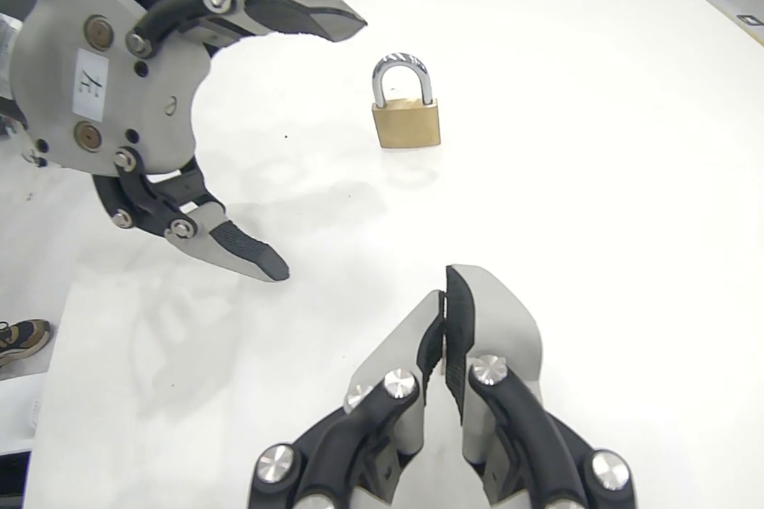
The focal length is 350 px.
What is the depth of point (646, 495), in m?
0.142
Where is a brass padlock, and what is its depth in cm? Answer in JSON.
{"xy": [402, 122], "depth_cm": 23.7}
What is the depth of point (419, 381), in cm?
9.0
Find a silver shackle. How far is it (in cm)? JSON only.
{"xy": [398, 58], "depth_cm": 20.2}
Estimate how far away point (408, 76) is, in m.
0.298
